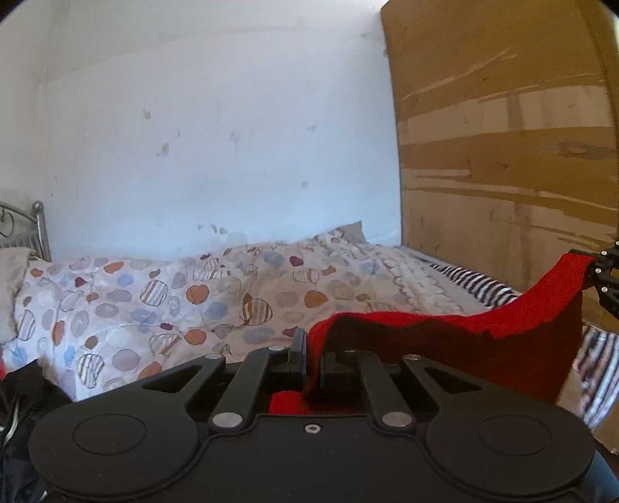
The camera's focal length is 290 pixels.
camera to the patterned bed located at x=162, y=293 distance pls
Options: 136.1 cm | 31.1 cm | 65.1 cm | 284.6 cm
65.1 cm
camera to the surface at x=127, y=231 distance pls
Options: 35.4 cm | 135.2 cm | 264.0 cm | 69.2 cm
135.2 cm
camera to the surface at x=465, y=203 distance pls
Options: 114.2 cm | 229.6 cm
114.2 cm
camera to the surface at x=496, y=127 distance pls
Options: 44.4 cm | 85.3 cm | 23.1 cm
85.3 cm
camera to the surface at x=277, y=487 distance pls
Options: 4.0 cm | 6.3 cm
4.0 cm
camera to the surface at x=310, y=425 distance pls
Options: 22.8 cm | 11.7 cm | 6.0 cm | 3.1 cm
6.0 cm
